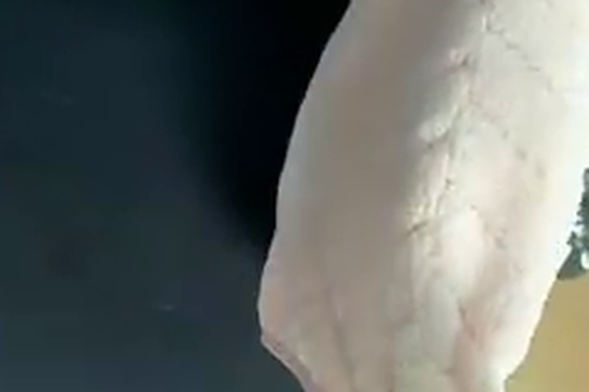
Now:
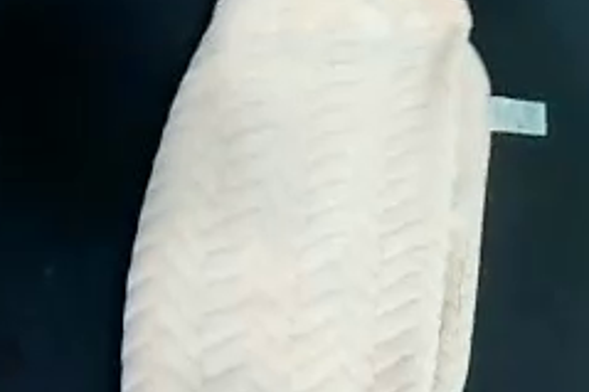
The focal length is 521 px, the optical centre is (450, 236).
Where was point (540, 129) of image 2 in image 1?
hidden
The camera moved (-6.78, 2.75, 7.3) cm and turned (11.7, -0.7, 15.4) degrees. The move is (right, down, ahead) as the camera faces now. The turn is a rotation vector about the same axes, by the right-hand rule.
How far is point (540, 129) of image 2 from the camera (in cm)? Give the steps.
In image 1: hidden, so can't triangulate
Depth ~ 43.0 cm
